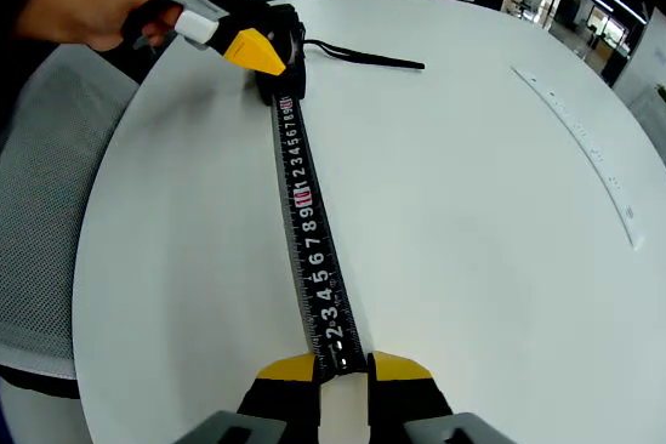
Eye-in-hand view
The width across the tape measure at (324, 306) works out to 0.024 metres.
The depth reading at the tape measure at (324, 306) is 0.117 metres.
